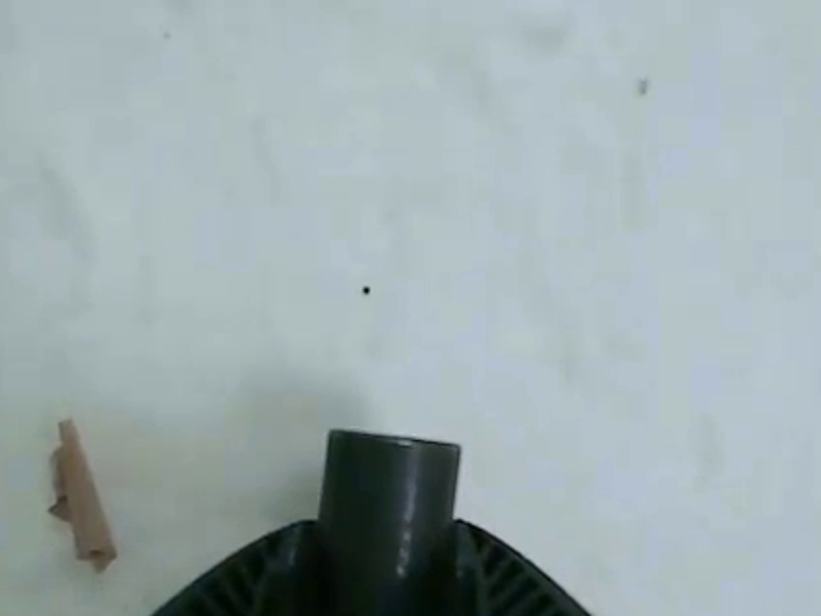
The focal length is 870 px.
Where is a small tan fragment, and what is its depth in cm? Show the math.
Pixel: (80, 494)
Endpoints: (56, 449), (97, 570)
Size in the image = sqrt((97 - 56)^2 + (570 - 449)^2) = 128 px
Physical size ≈ 1.9 cm
Depth = focal length * physical size / size in the image = 870 * 1.9 / 128 = 12.9 cm
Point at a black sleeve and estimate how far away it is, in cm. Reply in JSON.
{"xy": [380, 572], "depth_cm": 11.5}
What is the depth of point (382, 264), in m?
0.130
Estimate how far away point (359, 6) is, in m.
0.126
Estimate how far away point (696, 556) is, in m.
0.140
